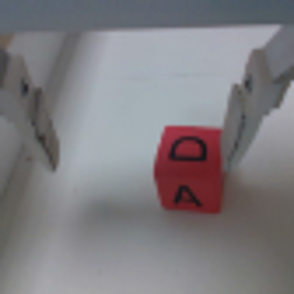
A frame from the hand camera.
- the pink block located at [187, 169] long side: 4 cm
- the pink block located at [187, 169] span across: 3 cm
